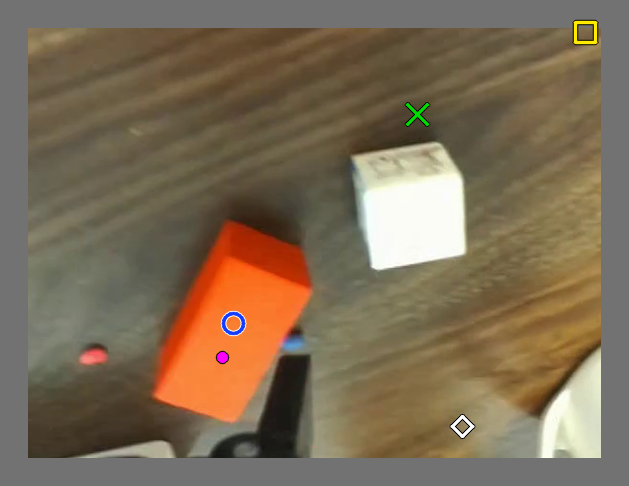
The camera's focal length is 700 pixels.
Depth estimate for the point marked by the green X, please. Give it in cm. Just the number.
23.6

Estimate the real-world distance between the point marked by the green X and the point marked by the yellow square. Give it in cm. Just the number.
6.1

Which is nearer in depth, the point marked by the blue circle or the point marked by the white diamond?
point marked by the blue circle

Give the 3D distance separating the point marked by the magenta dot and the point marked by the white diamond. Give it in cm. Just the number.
13.0

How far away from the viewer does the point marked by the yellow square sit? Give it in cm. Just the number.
23.0

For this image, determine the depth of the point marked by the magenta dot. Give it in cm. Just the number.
23.5

